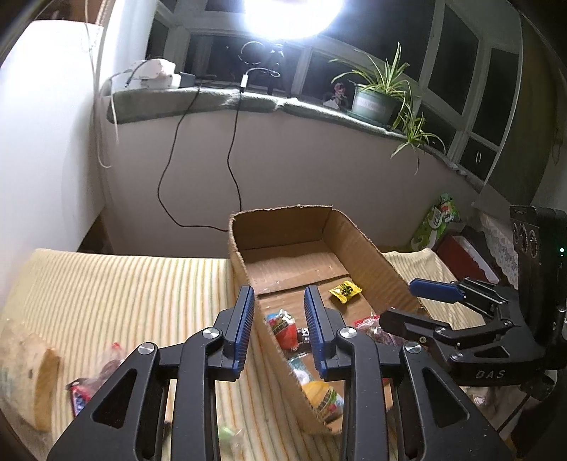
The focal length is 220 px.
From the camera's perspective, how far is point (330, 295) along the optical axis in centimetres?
26.8

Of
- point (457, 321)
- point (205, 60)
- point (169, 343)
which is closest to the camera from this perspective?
point (169, 343)

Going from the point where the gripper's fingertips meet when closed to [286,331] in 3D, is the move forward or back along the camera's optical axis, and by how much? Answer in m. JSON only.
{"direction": "forward", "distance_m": 0.067}

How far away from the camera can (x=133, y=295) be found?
203 mm

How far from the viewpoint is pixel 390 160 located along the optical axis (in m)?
0.580

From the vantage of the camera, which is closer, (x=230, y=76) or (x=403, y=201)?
(x=403, y=201)

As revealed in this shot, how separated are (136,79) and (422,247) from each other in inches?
44.78

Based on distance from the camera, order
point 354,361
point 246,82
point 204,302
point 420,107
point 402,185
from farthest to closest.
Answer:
point 420,107
point 402,185
point 246,82
point 204,302
point 354,361

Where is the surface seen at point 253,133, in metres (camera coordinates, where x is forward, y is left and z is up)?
(0.465, 0.060, 0.237)

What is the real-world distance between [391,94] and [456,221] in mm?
574

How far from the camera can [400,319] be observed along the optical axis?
0.129 meters

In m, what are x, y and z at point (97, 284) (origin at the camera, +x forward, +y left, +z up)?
(0.194, 0.225, -0.061)

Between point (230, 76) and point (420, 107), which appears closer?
point (230, 76)

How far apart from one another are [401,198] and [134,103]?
2.815 feet

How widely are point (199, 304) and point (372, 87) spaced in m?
0.660

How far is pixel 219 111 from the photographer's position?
41.3 centimetres

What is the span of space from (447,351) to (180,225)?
2.039 feet

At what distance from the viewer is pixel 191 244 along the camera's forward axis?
62.1 cm

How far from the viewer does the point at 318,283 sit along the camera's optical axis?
0.280m

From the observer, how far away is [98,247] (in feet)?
1.668

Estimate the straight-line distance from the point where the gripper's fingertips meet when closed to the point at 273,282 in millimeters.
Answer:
136

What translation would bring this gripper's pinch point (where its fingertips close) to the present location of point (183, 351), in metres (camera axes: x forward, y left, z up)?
(-0.066, 0.034, -0.006)

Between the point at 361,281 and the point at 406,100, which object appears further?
the point at 406,100

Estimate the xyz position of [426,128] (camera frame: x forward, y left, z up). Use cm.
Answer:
(127.3, -114.9, 83.8)

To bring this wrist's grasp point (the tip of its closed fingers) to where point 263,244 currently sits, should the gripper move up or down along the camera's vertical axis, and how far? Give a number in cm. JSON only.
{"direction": "up", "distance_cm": 2.3}

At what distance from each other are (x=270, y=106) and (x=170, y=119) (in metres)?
0.230

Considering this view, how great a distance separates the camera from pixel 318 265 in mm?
304
